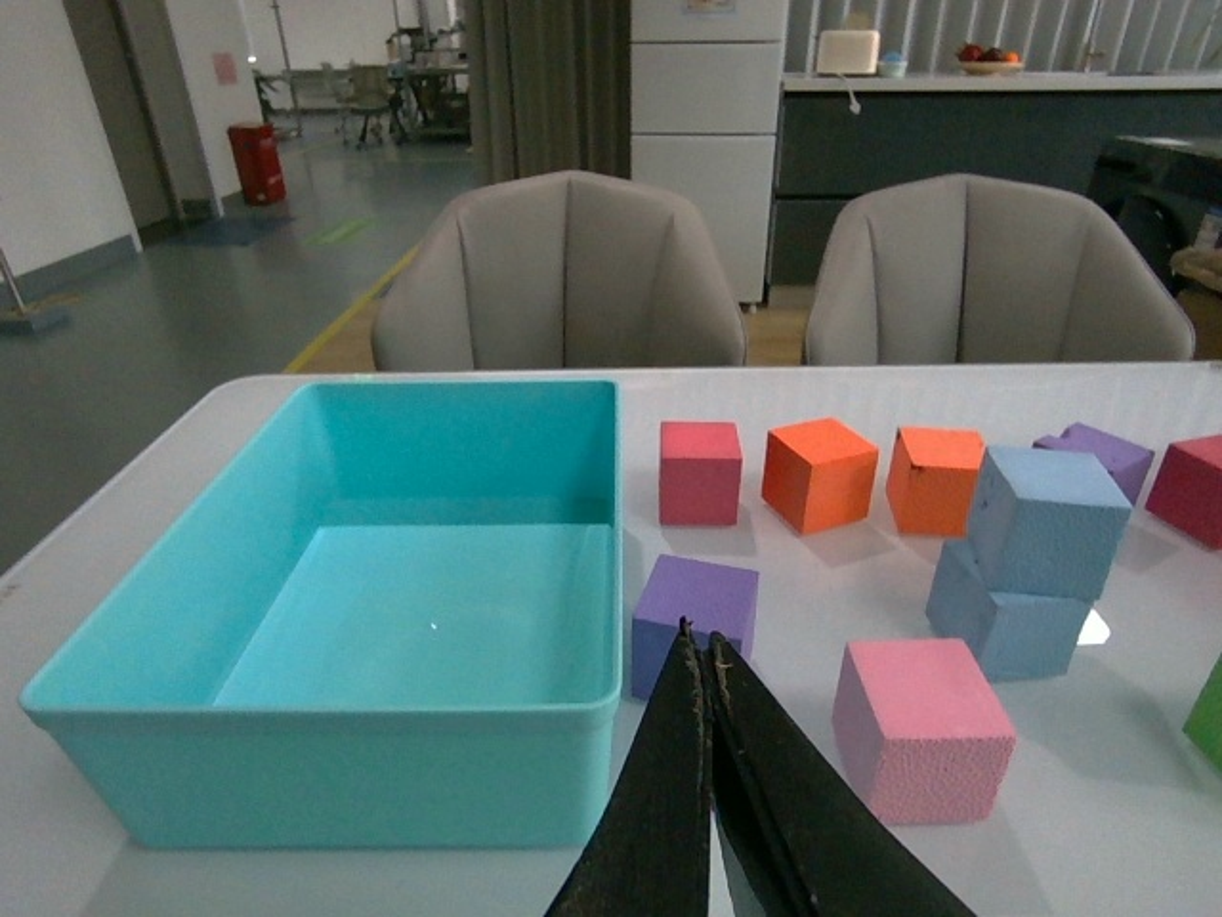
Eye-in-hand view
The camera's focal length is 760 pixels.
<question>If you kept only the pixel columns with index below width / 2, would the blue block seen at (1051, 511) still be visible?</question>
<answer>no</answer>
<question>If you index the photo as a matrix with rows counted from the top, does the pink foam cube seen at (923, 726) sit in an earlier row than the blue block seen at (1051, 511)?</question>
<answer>no</answer>
